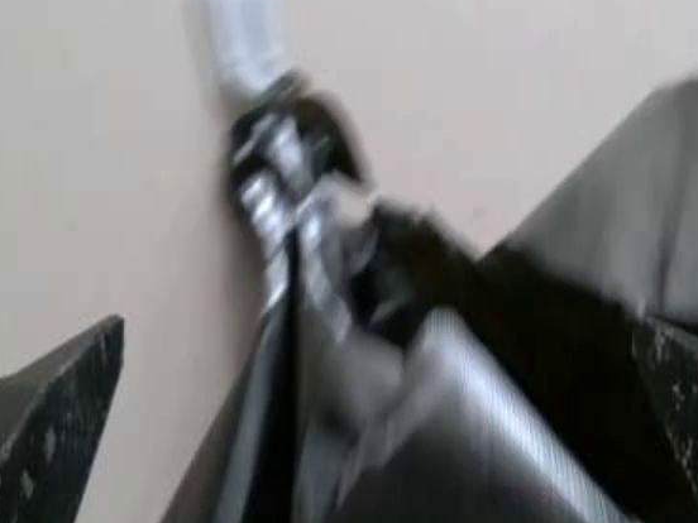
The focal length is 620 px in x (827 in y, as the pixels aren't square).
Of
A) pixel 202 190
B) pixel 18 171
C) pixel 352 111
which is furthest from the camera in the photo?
pixel 352 111

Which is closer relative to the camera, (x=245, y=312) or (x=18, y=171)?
(x=18, y=171)

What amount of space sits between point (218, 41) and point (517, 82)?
0.813ft

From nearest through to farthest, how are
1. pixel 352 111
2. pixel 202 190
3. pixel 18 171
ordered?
pixel 18 171
pixel 202 190
pixel 352 111

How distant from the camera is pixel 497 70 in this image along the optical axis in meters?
0.43

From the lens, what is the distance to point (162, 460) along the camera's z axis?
238 millimetres

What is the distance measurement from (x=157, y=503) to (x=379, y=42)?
222 mm

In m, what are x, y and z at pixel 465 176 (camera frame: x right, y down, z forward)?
(0.073, -0.040, 0.394)

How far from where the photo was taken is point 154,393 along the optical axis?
0.788 feet

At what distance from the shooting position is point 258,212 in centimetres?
24.1

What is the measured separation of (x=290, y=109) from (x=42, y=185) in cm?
9.9

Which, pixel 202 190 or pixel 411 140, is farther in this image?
pixel 411 140

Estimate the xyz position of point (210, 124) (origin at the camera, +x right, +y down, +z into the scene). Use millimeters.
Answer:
(-61, -45, 271)

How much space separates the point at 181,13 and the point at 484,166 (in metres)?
0.22

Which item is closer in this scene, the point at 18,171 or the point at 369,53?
the point at 18,171

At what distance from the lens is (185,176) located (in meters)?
0.26

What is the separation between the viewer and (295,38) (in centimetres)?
31.1

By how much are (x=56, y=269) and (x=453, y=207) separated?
235 mm

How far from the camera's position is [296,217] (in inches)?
9.57

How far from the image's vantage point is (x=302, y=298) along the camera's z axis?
9.23 inches

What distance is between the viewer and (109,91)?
0.24 meters

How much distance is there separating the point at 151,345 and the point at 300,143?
0.282 ft

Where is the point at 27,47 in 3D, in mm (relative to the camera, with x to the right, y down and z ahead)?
(-118, -59, 225)
